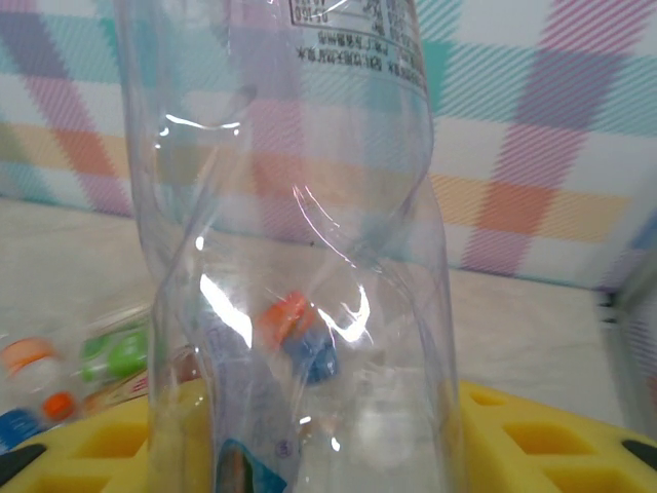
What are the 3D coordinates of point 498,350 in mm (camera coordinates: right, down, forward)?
(244, 143, 560)

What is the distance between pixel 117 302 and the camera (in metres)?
0.623

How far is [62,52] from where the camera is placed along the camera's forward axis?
0.555m

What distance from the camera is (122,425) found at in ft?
0.225

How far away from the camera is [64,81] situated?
1.935 ft

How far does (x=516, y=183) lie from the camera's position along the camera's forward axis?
0.544 meters

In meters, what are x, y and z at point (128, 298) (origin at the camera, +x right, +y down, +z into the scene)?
(-0.304, 0.079, 0.627)

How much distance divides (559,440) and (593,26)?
47.9cm

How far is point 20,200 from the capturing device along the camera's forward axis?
801mm

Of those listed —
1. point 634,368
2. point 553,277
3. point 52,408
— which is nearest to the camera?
point 52,408

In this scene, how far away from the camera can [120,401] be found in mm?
452

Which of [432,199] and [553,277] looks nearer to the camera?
[432,199]

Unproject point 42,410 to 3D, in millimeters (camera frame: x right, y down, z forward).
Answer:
(-337, 195, 479)

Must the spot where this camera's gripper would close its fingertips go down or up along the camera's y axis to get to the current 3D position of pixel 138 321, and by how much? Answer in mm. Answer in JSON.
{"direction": "down", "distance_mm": 67}

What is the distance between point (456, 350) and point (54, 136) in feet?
2.386

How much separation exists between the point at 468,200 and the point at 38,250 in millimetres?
723

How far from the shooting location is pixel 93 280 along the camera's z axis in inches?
25.68

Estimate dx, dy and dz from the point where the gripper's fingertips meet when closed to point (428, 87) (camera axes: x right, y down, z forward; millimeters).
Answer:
(124, -226, 387)

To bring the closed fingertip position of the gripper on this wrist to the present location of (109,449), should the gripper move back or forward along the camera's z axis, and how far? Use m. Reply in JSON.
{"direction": "back", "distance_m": 0.029}

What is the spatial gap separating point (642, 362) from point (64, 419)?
0.766 metres

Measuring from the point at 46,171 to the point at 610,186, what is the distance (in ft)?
3.004

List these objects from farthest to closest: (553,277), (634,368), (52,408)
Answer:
1. (553,277)
2. (634,368)
3. (52,408)

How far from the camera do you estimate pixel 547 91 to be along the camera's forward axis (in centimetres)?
45.2

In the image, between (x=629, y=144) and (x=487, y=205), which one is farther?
(x=487, y=205)

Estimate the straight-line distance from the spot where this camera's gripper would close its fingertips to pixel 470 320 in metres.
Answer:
0.551

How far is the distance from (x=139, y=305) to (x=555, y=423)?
1.913 ft

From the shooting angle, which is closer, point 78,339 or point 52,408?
point 52,408
